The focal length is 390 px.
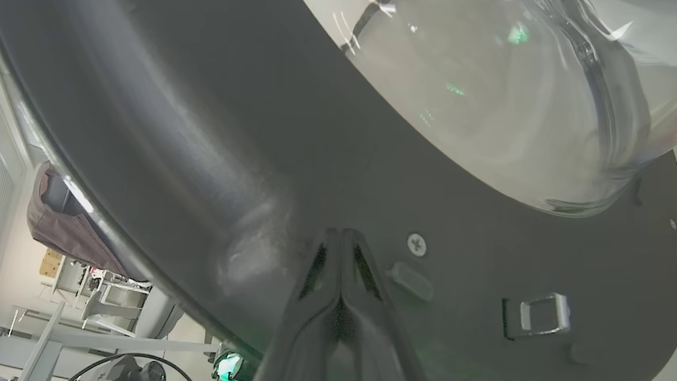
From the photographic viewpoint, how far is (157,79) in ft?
0.374

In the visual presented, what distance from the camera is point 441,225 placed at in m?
0.144

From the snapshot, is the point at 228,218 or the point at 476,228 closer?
the point at 228,218

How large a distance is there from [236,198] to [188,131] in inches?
0.95

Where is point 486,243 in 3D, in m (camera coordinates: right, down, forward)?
(0.056, 0.020, 0.152)

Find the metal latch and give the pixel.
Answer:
[536,314]

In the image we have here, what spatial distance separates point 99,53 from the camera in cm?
11.2

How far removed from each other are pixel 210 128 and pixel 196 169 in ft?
0.042

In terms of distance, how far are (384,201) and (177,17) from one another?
89 millimetres

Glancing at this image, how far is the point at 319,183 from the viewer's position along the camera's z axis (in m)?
0.125

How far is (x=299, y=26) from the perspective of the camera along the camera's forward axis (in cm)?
14.4

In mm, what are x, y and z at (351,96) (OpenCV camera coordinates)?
(5, -34, 145)

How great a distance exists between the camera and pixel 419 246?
13.7cm

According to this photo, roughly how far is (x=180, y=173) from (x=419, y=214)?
0.080m

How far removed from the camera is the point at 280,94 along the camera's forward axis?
129 mm

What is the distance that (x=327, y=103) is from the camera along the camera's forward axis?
137mm
